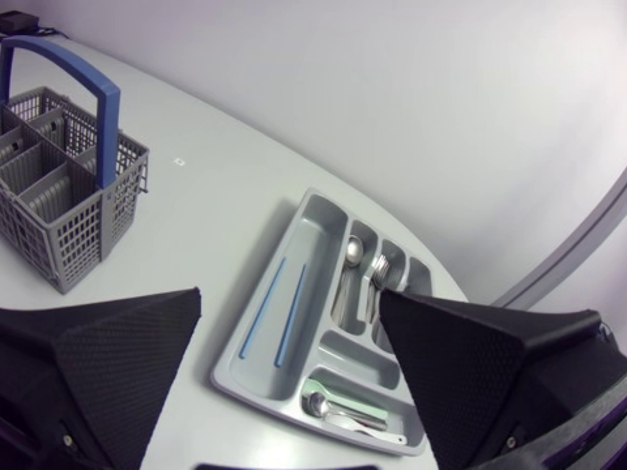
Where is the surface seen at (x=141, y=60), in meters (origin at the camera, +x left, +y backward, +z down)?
(0.462, -0.606, -0.473)

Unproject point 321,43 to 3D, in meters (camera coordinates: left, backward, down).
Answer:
(-0.025, -0.550, -0.414)

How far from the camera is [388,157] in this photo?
2.262 ft

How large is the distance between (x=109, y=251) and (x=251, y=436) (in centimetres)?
25.7

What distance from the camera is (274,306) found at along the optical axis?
0.38 metres

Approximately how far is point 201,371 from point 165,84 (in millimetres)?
688

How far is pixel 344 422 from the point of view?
0.30 meters

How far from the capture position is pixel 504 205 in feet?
2.30

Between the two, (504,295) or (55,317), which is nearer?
(55,317)

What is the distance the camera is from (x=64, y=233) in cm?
18.3

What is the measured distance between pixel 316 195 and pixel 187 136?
0.926 feet

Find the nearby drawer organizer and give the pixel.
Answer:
(327, 351)

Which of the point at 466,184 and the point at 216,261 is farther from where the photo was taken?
the point at 466,184

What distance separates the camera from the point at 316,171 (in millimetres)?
688

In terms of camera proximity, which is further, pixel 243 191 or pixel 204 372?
pixel 243 191

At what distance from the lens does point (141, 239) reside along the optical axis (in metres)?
0.33

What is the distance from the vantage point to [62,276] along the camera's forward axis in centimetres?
20.4

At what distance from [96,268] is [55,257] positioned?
0.10 meters
